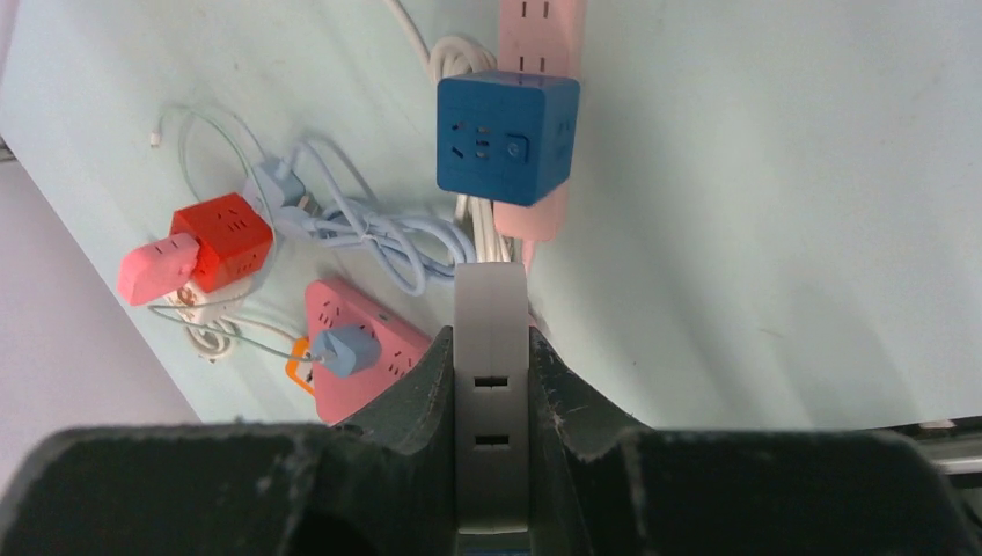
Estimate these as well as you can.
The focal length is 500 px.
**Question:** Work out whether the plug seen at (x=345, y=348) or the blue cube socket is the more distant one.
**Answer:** the plug

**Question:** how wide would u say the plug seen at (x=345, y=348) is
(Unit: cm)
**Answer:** 4.5 cm

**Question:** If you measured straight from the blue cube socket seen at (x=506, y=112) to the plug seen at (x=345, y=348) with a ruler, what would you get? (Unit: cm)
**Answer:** 24.7 cm

